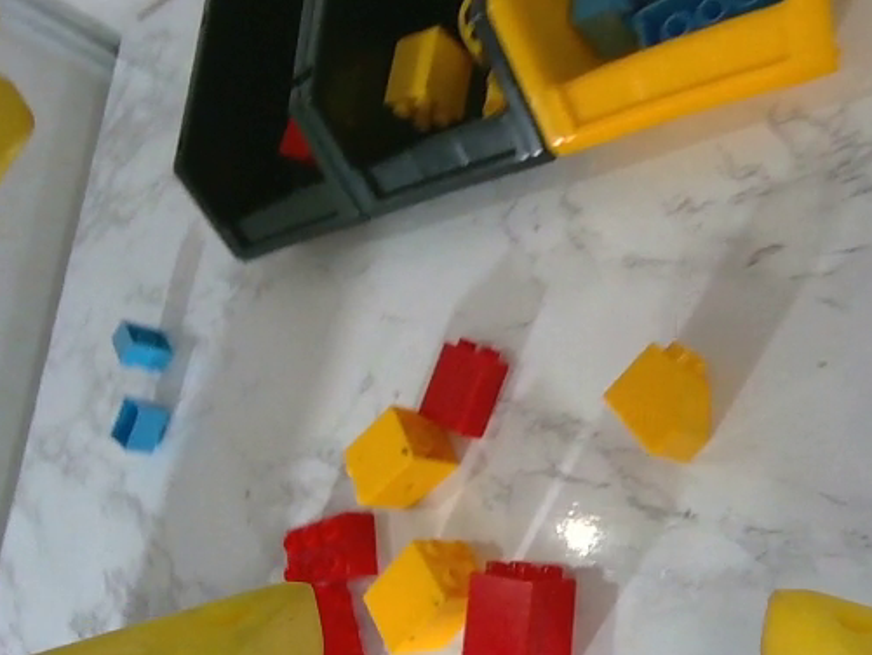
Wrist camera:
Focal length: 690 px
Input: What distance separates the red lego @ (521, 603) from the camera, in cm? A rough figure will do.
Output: 26 cm
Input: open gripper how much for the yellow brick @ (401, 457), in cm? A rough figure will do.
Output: 5 cm
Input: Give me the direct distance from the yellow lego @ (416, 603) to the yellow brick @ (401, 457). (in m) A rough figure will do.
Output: 0.06 m
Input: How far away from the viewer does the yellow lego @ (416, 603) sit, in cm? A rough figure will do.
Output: 29 cm
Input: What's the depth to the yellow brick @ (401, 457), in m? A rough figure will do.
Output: 0.31 m
